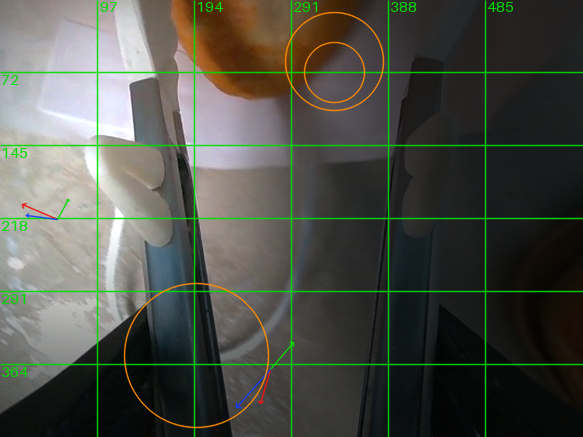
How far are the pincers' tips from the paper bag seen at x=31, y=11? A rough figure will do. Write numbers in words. twenty centimetres
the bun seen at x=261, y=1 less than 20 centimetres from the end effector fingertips yes
